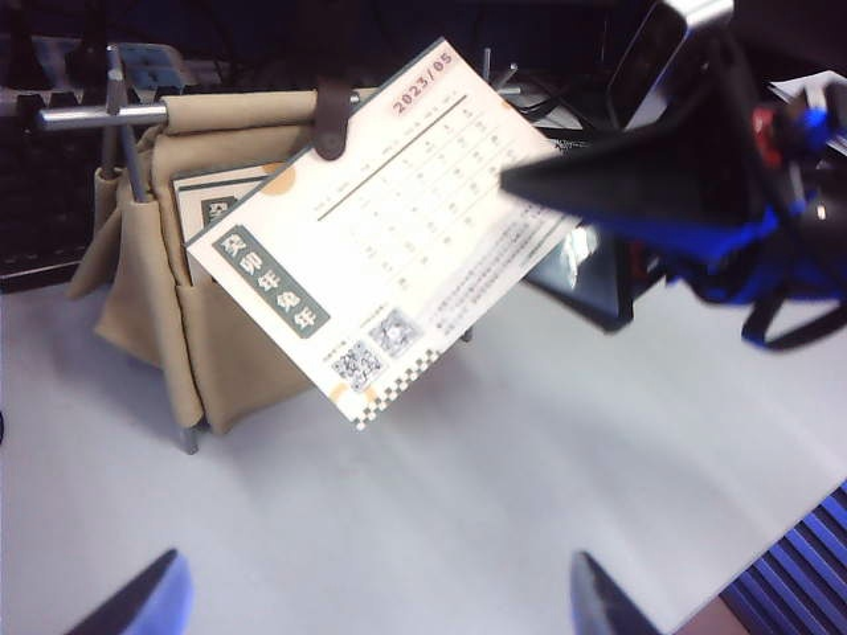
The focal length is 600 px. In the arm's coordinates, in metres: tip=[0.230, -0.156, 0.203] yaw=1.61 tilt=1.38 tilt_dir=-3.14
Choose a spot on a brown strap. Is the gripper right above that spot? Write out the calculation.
Brown strap: at (334, 118)
Where the gripper would land: below the picture
Gap right in the picture ≈ -0.033 m
Gap up in the picture ≈ 0.194 m
Picture right, in the arm's axes = (cos(yaw), sin(yaw)) = (cos(1.61), sin(1.61)) = (-0.039, 0.999)
Picture up, in the arm's axes = (-sin(yaw), cos(yaw)) = (-0.999, -0.039)
Move = gap right × picture right + gap up × picture up = -0.033 × (-0.039, 0.999) + 0.194 × (-0.999, -0.039) = (-0.193, -0.041) m
New position = tip + move = (0.230, -0.156) + (-0.193, -0.041) = (0.037, -0.197) m
Distance to move = √((-0.193)² + (-0.041)²) = 0.197 m
Lined up (within 0.02 m)? 0.197 ≥ 0.02, so no
